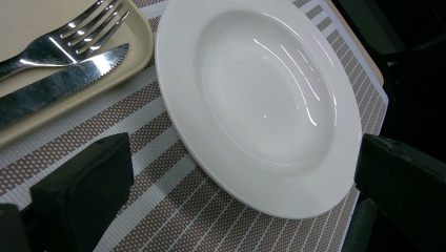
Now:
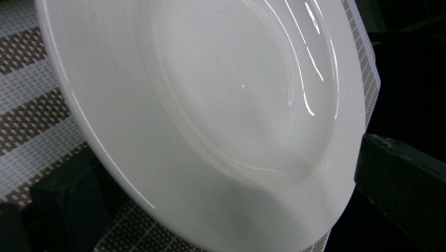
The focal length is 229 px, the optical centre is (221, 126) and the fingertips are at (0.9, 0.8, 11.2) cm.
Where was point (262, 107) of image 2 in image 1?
[276, 123]
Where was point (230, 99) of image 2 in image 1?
[253, 119]
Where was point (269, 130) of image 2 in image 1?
[283, 138]
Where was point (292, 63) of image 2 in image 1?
[296, 91]
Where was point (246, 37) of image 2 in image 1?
[260, 78]
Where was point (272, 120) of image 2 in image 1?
[285, 131]
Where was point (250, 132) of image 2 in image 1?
[269, 141]
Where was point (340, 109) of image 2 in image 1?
[338, 118]
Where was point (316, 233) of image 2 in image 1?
[329, 204]
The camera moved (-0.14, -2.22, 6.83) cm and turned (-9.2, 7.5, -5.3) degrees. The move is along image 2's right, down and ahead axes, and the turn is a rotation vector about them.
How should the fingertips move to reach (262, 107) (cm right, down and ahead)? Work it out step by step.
Same point in image 1: (276, 123)
Lens distortion: small
Without the rotation = (276, 123) rotated by (9.2, -7.5, 5.3) degrees = (247, 90)
Shift in y = 90 - 107 = -17 px
Pixels from centre = 90 - 126 = -36 px
Depth = (focal length × move down - pixels from centre × move ahead) / shift = (229 × (-2.22) - (-36) × 6.83) / (-17) = (-508.38 - (-245.88)) / (-17) = -262.5 / (-17) = 15.4 cm
Right of the camera = (x - centre x) × depth / focal length = (262 - 221) × 15.4 / 229 = 2.8 cm
Down from the camera = (y - centre y) × depth / focal length = (107 - 126) × 15.4 / 229 = -1.3 cm
Offset = (right, down, depth) - fingertips = (2.8, -1.3, 15.4) - (0.9, 0.8, 11.2) = (1.9, -2.1, 4.2) cm
Would the fingertips close on that exact spot? no
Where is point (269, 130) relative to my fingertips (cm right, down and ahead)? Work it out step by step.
Same point in image 1: (283, 138)
Lens distortion: small
Without the rotation = (283, 138) rotated by (9.2, -7.5, 5.3) degrees = (252, 105)
Shift in y = 105 - 130 = -25 px
Pixels from centre = 105 - 126 = -21 px
Depth = (focal length × move down - pixels from centre × move ahead) / shift = (229 × (-2.22) - (-21) × 6.83) / (-25) = (-508.38 - (-143.43)) / (-25) = -364.95 / (-25) = 14.6 cm
Right of the camera = (x - centre x) × depth / focal length = (269 - 221) × 14.6 / 229 = 3.1 cm
Down from the camera = (y - centre y) × depth / focal length = (130 - 126) × 14.6 / 229 = 0.3 cm
Offset = (right, down, depth) - fingertips = (3.1, 0.3, 14.6) - (0.9, 0.8, 11.2) = (2.2, -0.5, 3.4) cm
Would the fingertips close on that exact spot? no
